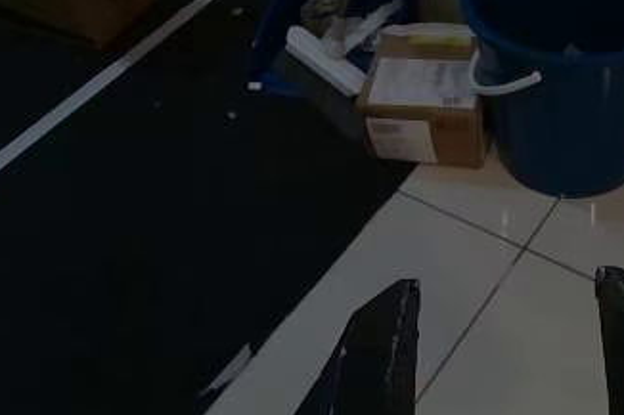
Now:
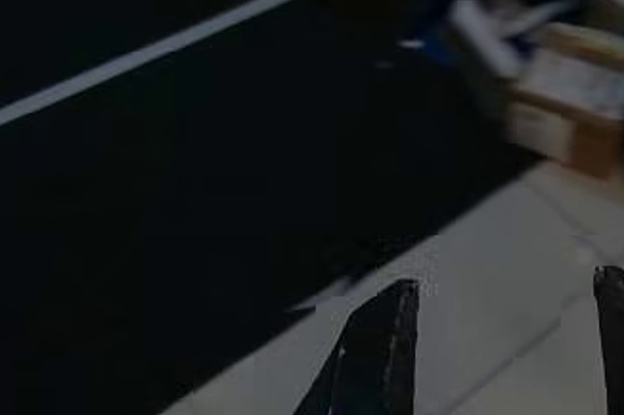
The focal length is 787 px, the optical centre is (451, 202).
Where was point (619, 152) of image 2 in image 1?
[483, 137]
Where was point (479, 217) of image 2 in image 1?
[366, 242]
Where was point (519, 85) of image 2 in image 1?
[366, 100]
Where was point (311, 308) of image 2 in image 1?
[223, 386]
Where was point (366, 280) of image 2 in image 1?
[266, 343]
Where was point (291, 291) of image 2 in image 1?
[197, 376]
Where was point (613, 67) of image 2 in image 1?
[453, 57]
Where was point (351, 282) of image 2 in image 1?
[252, 350]
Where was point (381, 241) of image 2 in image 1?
[275, 298]
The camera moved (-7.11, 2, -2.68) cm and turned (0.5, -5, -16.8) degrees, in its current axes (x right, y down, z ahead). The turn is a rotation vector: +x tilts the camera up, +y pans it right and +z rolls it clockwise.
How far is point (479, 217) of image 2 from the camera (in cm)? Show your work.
Same point in image 1: (366, 242)
Lens distortion: small
With the camera's turn undone = (366, 242) rotated by (-0.5, 5, 16.8) degrees = (425, 232)
Parallax in x = 425 - 479 = -54 px
Pixels from centre = 425 - 451 = -26 px
Depth = (focal length · move right - pixels from centre · move ahead) / parallax = (787 · (-7.11) - (-26) · (-2.68)) / (-54) = (-5595.57 - 69.68) / (-54) = -5665.25 / (-54) = 104.9 cm
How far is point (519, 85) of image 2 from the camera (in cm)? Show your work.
Same point in image 1: (366, 100)
Lens distortion: small
With the camera's turn undone = (366, 100) rotated by (-0.5, 5, 16.8) degrees = (466, 97)
Parallax in x = 466 - 519 = -53 px
Pixels from centre = 466 - 451 = 15 px
Depth = (focal length · move right - pixels from centre · move ahead) / parallax = (787 · (-7.11) - 15 · (-2.68)) / (-53) = (-5595.57 - (-40.2)) / (-53) = -5555.37 / (-53) = 104.8 cm
